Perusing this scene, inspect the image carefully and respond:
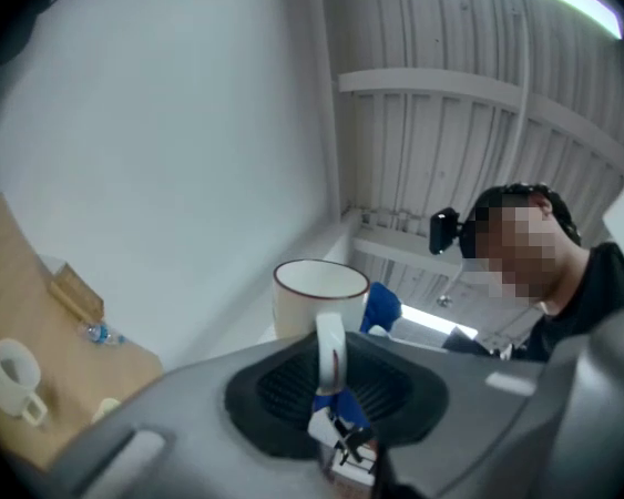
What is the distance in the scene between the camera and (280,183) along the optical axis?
108.1 cm

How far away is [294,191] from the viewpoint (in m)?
1.204

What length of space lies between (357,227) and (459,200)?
1.128m

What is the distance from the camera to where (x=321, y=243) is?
1543mm

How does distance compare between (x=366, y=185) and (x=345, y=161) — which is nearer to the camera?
(x=345, y=161)

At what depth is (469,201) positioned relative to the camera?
1178 millimetres

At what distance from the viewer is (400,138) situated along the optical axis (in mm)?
1220

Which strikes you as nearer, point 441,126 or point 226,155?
point 226,155

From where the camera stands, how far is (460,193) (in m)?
1.195

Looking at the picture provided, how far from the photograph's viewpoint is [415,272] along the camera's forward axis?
2.050 metres

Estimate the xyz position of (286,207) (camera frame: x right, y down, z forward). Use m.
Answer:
(-0.187, -0.304, 1.193)

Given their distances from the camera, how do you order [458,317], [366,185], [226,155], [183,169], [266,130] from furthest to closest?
[458,317] > [366,185] > [266,130] > [226,155] > [183,169]

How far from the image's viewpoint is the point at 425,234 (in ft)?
5.443

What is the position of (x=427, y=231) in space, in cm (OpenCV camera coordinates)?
(128.3, -20.8, 161.8)

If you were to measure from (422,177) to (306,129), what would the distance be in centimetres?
114.4

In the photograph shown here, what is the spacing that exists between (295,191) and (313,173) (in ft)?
0.820

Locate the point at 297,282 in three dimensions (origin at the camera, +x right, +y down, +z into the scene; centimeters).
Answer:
(-1.2, 2.7, 13.4)

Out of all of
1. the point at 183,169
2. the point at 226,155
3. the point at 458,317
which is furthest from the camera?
the point at 458,317

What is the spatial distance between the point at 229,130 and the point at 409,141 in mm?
1421

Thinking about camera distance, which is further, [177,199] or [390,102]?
[390,102]

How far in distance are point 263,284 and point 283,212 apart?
1.823 feet

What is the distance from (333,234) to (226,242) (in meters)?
1.007

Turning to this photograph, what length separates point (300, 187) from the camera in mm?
1252
